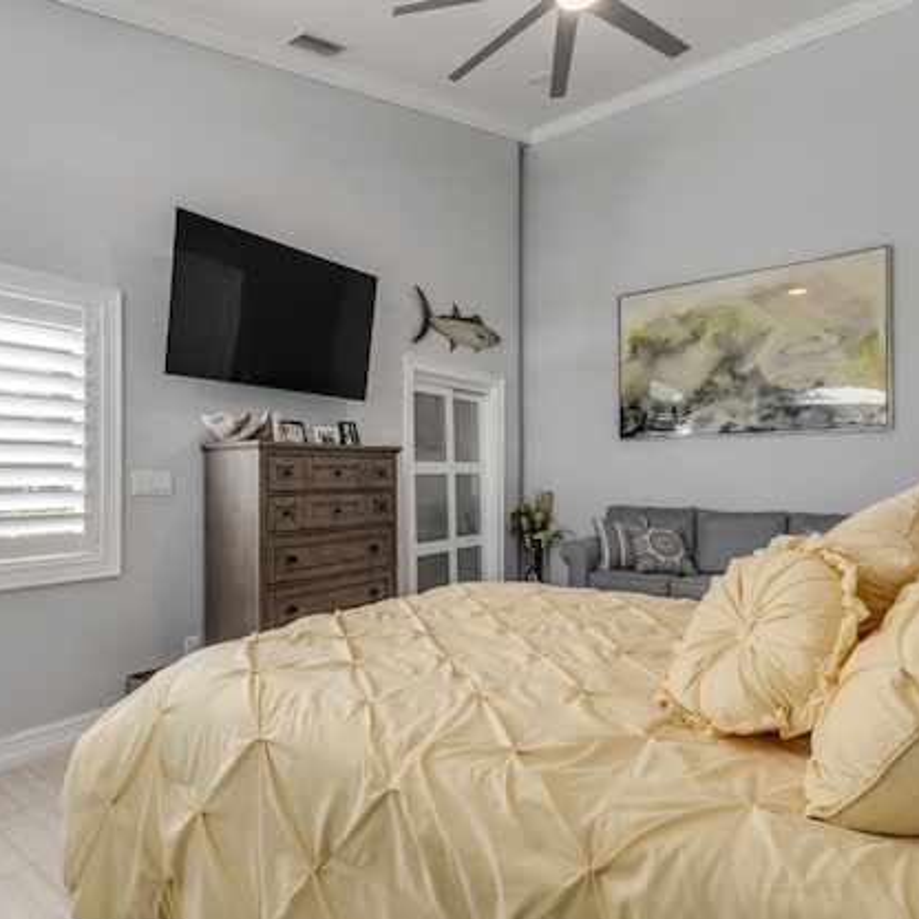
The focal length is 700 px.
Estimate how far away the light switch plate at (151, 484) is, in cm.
334.6
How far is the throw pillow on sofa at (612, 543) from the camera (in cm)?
437.9
